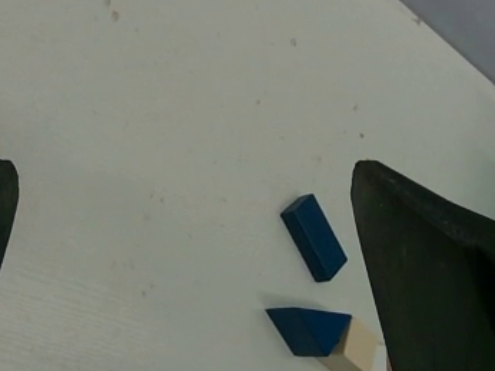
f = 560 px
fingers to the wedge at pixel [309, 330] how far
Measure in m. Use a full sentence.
From the fingertips, the distance to the wedge at pixel [309, 330] comes to 0.257 meters.
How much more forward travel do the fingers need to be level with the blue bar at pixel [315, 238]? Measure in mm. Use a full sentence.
The gripper's remaining advance to be level with the blue bar at pixel [315, 238] is 121 millimeters.
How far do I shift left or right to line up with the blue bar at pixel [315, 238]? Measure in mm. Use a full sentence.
The horizontal offset in the image from the tool tip to the blue bar at pixel [315, 238] is 87 millimeters to the right.
